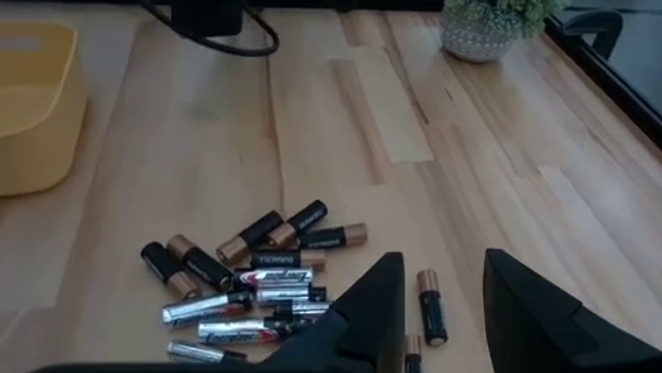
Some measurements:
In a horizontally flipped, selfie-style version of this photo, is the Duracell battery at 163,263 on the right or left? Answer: right
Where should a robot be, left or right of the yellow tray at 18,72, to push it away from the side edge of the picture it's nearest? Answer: left
